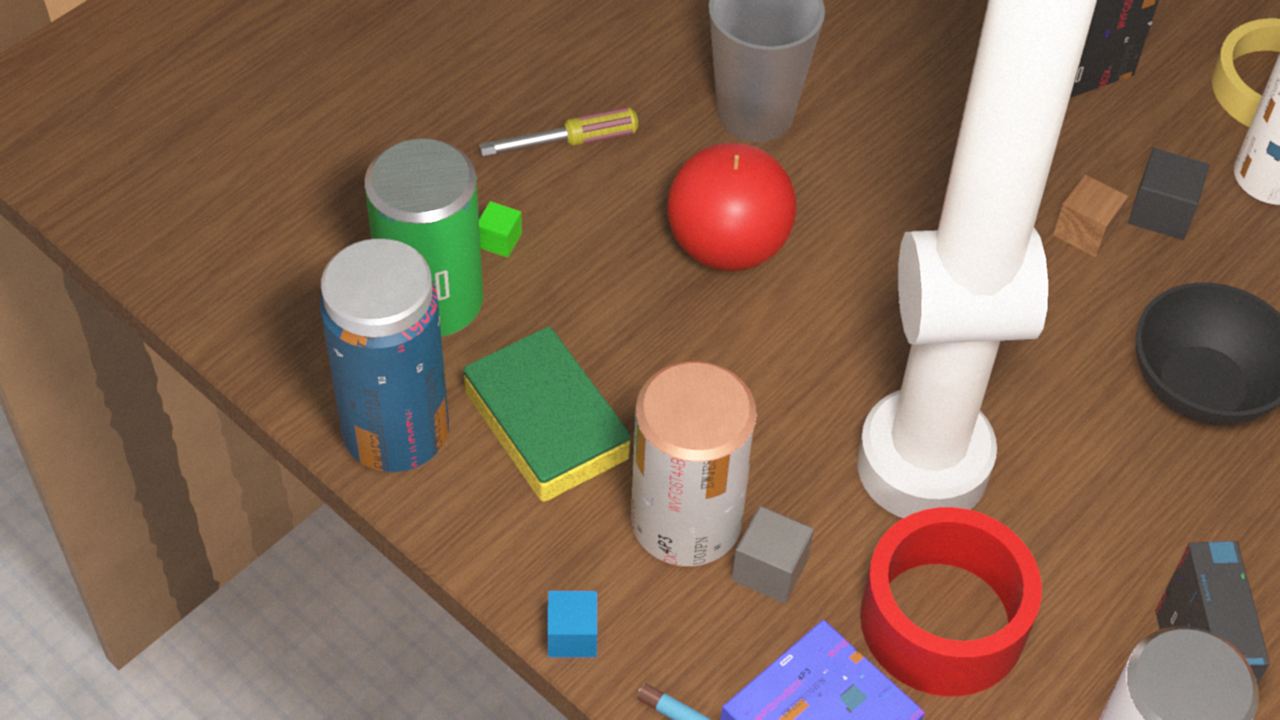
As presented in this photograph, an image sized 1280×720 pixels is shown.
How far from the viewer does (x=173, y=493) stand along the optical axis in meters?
1.891

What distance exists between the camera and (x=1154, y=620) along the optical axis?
114.4 cm

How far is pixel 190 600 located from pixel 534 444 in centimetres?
97.5

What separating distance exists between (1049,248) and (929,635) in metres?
0.338

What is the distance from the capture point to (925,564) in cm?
116.0

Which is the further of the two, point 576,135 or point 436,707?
point 436,707

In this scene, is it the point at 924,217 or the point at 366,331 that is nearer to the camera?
the point at 366,331

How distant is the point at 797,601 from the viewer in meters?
1.144

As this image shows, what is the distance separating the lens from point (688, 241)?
125.0 centimetres

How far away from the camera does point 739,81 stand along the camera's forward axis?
1.302m

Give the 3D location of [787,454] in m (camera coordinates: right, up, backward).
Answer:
(0.090, -0.058, -1.204)

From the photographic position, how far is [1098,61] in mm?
1365

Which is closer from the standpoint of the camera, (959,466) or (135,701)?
(959,466)

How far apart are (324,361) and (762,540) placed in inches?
12.12

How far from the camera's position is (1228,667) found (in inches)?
38.99

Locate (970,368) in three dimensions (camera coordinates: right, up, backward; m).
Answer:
(0.181, -0.005, -1.075)

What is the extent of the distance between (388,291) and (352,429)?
11.7 cm
